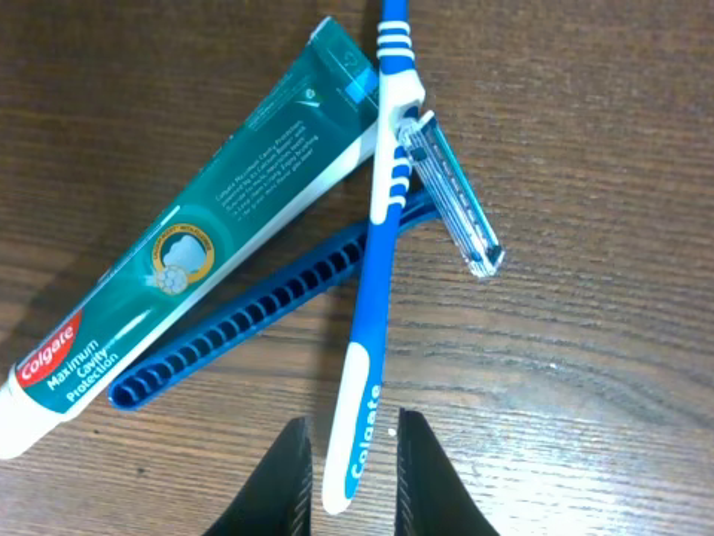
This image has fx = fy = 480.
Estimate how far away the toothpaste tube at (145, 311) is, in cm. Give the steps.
Real span ≈ 14.3 cm
Endpoints: (18, 454), (369, 63)
Span in the image = √((369 − 18)² + (454 − 63)²) = 525 px
Depth = focal length × real span / span in the image = 480 × 14.3 / 525 = 13.1 cm
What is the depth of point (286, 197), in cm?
12.7
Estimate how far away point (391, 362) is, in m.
0.14
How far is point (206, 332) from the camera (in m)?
0.13
